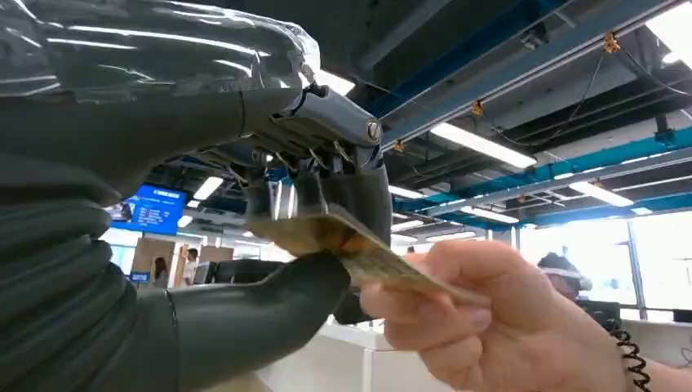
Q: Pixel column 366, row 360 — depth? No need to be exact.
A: ~34 cm
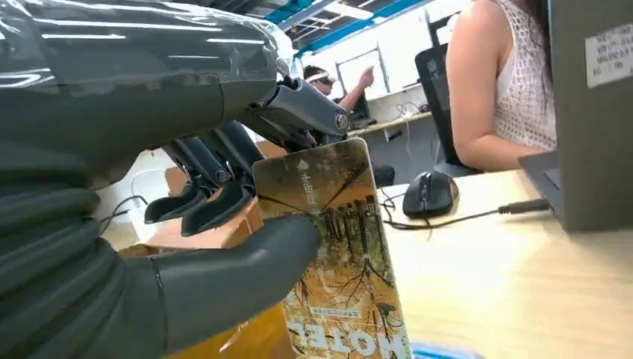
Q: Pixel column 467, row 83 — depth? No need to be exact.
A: ~48 cm
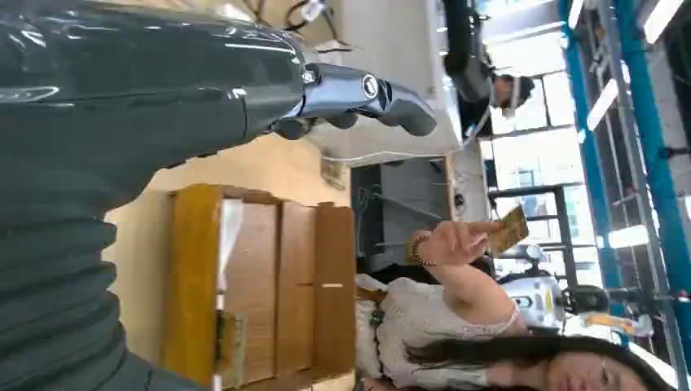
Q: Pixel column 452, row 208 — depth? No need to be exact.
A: ~206 cm
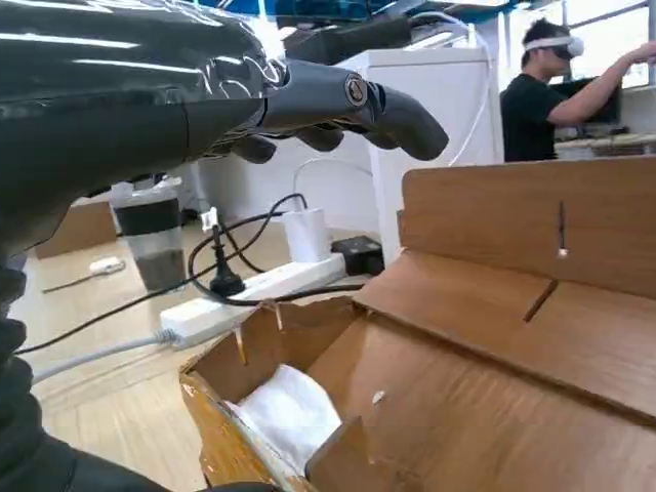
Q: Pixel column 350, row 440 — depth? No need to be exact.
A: ~14 cm
